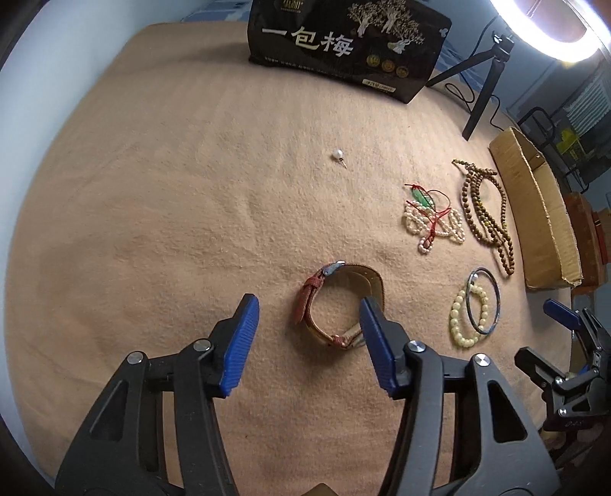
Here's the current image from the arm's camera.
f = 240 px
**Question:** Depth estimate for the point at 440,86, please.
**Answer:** around 33.8 cm

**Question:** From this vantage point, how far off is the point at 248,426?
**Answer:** around 11.9 cm

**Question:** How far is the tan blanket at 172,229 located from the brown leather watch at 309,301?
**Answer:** around 11.0 cm

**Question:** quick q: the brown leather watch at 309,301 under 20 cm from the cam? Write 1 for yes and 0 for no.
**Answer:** 1

